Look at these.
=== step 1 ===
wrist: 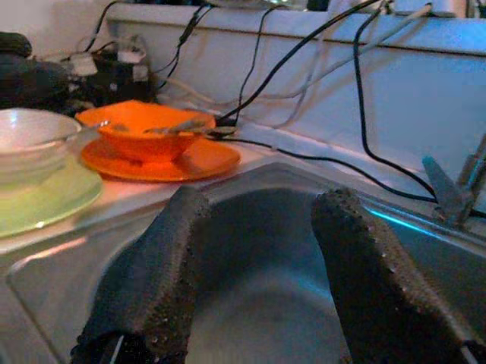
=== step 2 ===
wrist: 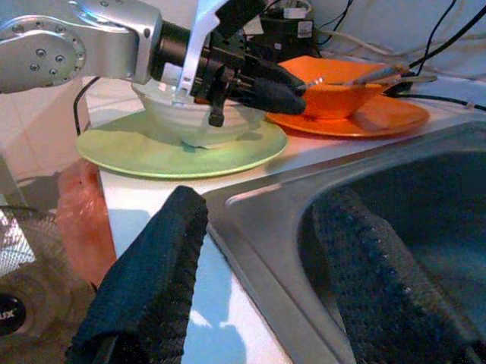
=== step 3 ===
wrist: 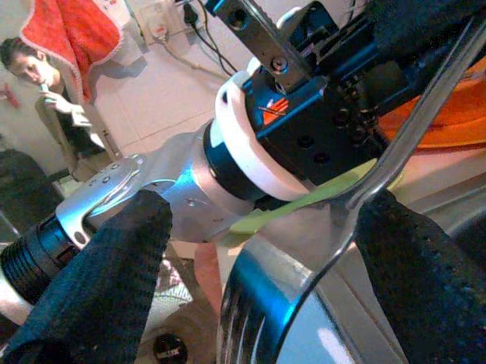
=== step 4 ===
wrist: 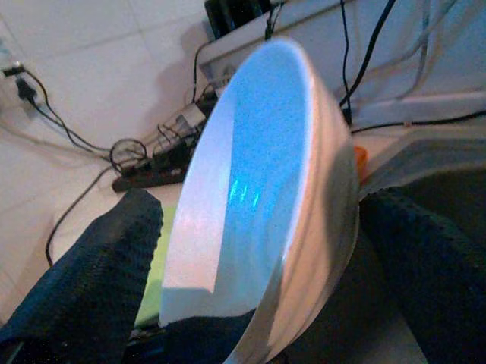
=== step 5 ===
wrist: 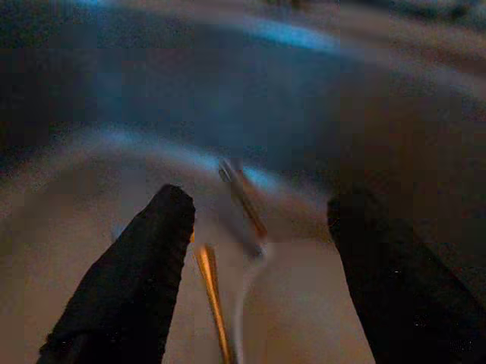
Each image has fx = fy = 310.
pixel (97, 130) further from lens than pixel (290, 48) Yes.
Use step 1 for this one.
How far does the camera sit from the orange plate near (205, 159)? It's about 18.6 inches away.
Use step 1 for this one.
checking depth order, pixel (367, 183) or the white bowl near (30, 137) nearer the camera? The white bowl near (30, 137) is nearer.
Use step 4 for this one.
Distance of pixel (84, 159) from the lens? Looks like 30.7 inches.
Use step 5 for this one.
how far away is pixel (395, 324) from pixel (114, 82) Roughly 13.2 inches in a straight line.
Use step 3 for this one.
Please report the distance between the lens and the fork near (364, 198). Around 3.6 inches.
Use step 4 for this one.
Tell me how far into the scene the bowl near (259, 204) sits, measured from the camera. It's roughly 8.7 inches from the lens.
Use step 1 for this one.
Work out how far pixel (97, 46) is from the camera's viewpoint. That's 31.5 inches.
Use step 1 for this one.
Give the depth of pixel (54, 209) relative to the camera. Its depth is about 11.7 inches.
